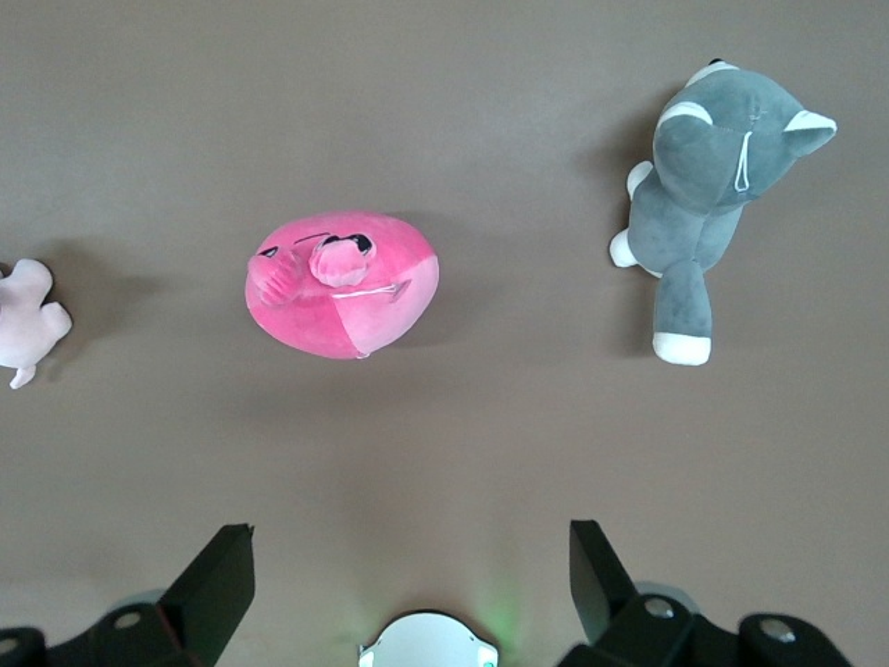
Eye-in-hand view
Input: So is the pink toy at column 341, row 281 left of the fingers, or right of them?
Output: left
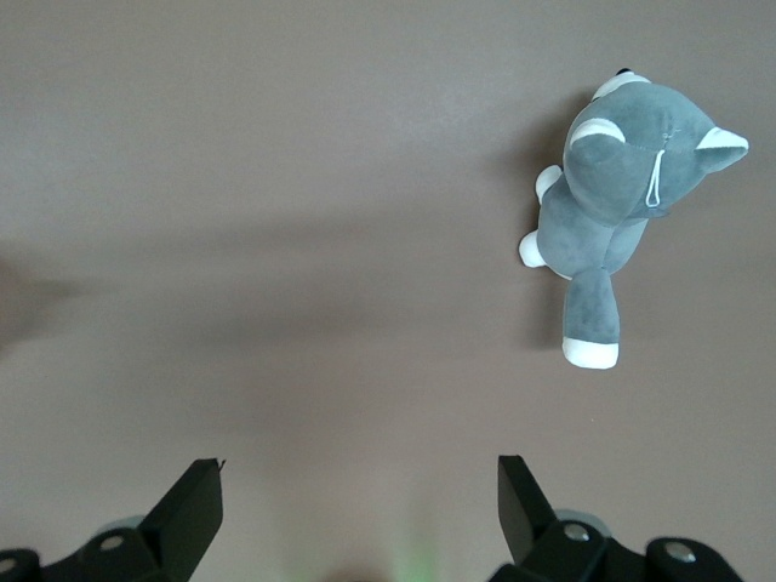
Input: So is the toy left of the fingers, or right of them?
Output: right
